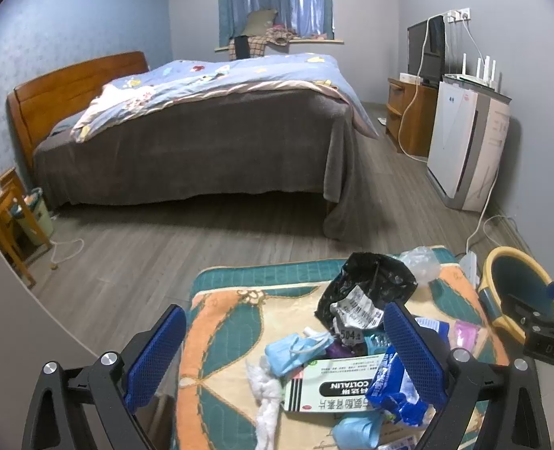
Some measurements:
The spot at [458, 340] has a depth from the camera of 27.8 cm.
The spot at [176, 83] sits 85.2 cm from the camera.
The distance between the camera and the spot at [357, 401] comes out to 21.5 cm.
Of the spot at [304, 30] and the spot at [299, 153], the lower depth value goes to the spot at [299, 153].
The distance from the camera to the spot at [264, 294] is 39.6 cm.
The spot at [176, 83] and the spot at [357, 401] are 114.2 cm apart.
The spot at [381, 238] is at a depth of 83.5 cm.
